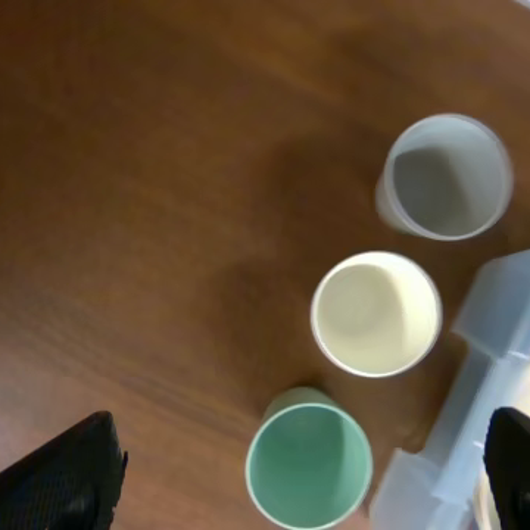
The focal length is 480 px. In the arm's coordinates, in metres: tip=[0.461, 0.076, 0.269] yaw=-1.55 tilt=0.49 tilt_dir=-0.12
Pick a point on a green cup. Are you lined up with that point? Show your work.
Green cup: at (309, 463)
Spot straight below the gripper: (282, 320)
Gap right in the picture: about 0.021 m
Gap up in the picture: about -0.102 m
Picture right, in the arm's axes = (cos(yaw), sin(yaw)) = (cos(-1.55), sin(-1.55)) = (0.021, -1.000)
Picture up, in the arm's axes = (-sin(yaw), cos(yaw)) = (1.000, 0.021)
Move = gap right * picture right + gap up * picture up = 0.021 * (0.021, -1.000) + (-0.102) * (1.000, 0.021) = (-0.102, -0.023) m
Goal = tip + move = (0.461, 0.076) + (-0.102, -0.023) = (0.359, 0.053) m
Length of the move = sqrt((-0.102)^2 + (-0.023)^2) = 0.105 m
Lined up (within 0.02 m)? 0.105 >= 0.02, so no
